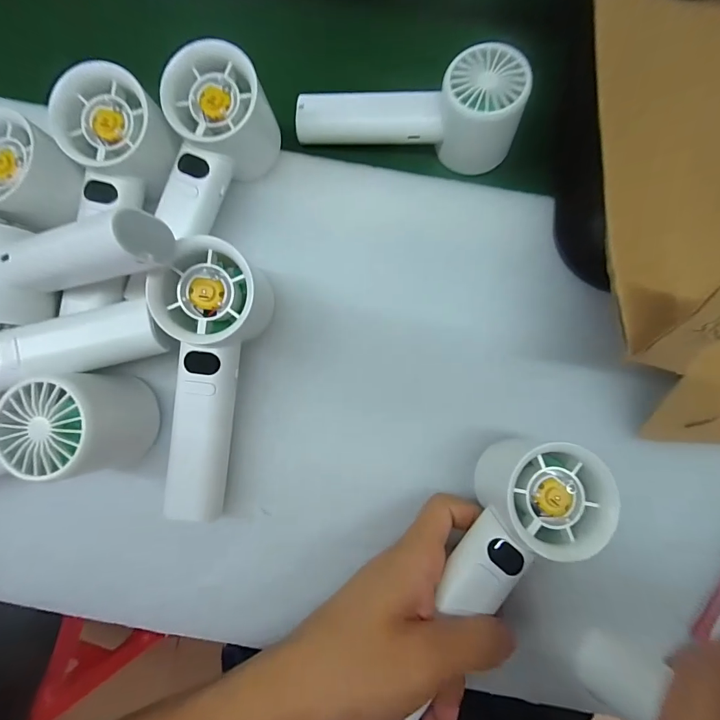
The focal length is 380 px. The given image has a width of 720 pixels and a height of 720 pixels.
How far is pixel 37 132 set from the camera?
211 millimetres

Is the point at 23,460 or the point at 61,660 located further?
the point at 61,660

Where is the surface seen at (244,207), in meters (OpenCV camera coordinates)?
(-0.078, -0.104, 0.256)

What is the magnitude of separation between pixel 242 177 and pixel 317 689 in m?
0.284

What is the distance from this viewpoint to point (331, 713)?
15.6cm

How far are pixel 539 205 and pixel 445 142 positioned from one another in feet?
0.266

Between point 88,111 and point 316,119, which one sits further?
point 316,119

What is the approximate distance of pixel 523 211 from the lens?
0.273 meters

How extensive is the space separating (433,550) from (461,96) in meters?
0.268

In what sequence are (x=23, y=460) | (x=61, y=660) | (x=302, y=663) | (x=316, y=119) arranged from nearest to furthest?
(x=302, y=663) → (x=23, y=460) → (x=316, y=119) → (x=61, y=660)

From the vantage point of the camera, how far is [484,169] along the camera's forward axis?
11.10 inches

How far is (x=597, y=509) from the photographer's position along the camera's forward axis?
0.633 feet

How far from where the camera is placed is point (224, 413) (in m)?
0.223

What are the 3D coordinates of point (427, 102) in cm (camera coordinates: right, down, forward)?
(4.6, -17.6, 25.7)

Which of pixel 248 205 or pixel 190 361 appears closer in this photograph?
pixel 190 361

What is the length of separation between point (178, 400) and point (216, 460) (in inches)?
1.62

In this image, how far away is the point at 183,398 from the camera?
0.215 metres

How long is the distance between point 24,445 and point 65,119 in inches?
7.28

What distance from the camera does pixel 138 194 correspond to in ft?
0.779

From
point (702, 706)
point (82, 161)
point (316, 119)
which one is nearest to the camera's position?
point (702, 706)

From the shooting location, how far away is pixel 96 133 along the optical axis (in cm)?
22.1

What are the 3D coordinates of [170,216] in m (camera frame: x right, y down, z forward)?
(-0.114, -0.086, 0.227)

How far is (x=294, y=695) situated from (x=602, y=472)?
174 millimetres
